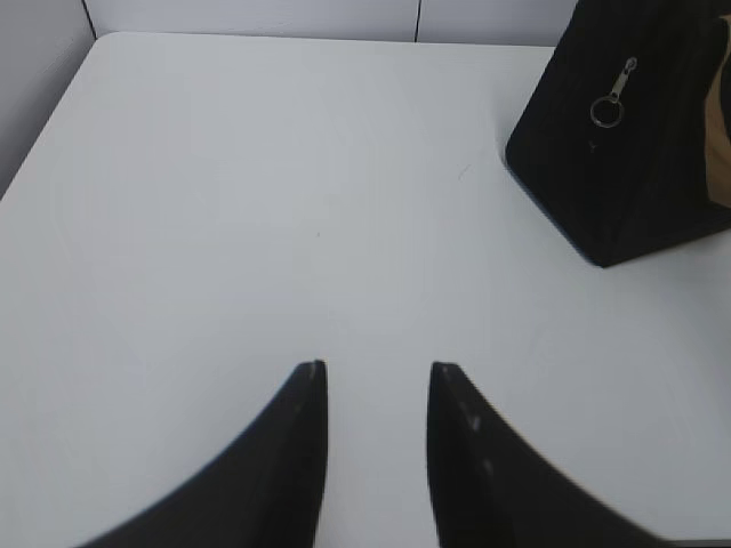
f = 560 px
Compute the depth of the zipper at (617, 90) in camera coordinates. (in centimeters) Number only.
42.0

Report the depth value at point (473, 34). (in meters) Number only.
0.708

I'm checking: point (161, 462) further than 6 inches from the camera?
yes

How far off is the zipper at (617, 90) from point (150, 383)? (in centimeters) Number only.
39.2

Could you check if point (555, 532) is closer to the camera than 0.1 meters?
yes

